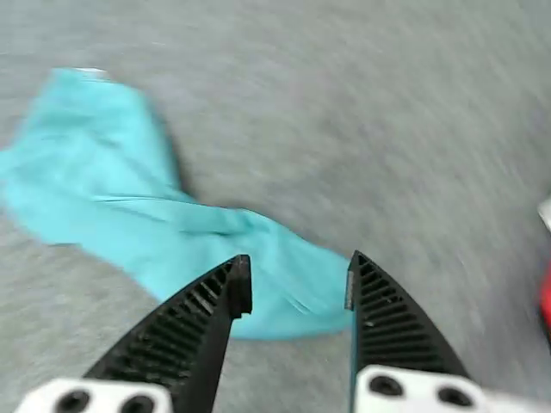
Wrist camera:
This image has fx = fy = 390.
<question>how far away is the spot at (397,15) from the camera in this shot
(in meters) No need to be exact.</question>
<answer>It's 0.42 m away.</answer>
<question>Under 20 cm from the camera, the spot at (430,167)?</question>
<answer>Nope</answer>
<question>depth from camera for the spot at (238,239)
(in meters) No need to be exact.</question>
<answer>I'd say 0.33 m.</answer>
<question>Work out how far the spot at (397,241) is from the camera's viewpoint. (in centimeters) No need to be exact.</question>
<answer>It's 36 cm away.</answer>
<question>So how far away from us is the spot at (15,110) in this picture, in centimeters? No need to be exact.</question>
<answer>Roughly 36 cm from the viewpoint.</answer>
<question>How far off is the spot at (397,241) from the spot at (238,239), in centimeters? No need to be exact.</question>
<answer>About 15 cm apart.</answer>
